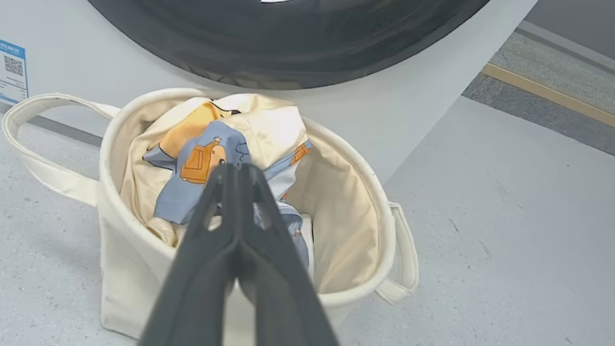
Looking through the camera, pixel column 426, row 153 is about 99 cm away.
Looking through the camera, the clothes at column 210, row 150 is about 39 cm away.
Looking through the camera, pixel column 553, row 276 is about 89 cm away.
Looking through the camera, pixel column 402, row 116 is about 53 cm away.
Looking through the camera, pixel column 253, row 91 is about 50 cm away.
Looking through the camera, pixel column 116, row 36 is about 48 cm away.
